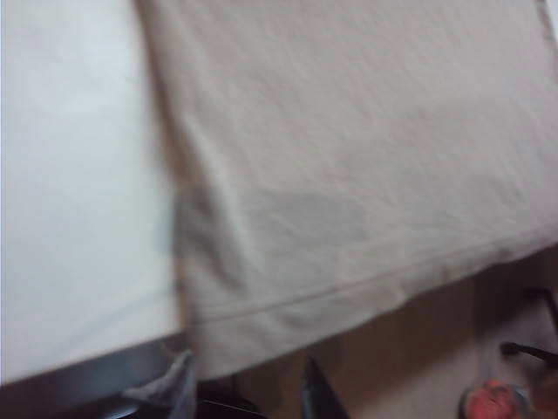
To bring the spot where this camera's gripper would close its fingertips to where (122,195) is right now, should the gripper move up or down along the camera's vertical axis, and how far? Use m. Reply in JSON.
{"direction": "up", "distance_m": 0.043}

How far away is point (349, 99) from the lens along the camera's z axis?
21.9cm

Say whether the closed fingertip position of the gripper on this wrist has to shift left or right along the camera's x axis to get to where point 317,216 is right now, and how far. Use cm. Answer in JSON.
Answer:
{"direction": "right", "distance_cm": 2.4}

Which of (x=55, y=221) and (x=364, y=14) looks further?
(x=364, y=14)

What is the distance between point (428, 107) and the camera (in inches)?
10.45

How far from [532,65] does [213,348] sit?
433mm

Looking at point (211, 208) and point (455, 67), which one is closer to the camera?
point (211, 208)

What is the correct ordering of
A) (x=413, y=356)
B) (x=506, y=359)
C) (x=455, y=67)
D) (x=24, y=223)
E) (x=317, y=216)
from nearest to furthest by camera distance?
(x=24, y=223), (x=317, y=216), (x=455, y=67), (x=413, y=356), (x=506, y=359)

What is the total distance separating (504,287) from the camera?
1657 millimetres

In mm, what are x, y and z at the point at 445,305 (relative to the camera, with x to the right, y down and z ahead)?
(563, 336, 1403)

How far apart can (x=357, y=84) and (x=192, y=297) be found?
0.155m

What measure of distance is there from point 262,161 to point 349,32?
0.114 meters

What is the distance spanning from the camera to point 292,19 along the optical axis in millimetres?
209

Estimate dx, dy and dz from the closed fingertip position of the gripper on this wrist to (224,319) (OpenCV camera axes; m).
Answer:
(-0.013, 0.001, 0.048)

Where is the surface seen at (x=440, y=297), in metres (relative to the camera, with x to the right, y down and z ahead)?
(0.543, 0.305, 1.400)

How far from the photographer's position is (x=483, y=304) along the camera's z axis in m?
1.541

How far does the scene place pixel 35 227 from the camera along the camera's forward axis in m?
0.121

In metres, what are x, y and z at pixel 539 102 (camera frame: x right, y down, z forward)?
(0.252, -0.108, 0.396)

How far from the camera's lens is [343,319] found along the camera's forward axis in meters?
0.186

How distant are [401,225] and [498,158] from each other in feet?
0.474

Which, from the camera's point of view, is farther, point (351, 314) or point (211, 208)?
point (351, 314)

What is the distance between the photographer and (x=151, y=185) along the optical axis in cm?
14.6

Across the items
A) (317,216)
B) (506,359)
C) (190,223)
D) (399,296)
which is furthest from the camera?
(506,359)

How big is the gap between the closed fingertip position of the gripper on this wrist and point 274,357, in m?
0.066

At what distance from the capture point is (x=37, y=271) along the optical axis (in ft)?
0.391

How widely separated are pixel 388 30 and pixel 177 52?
15.6cm

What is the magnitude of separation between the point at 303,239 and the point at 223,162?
49 millimetres
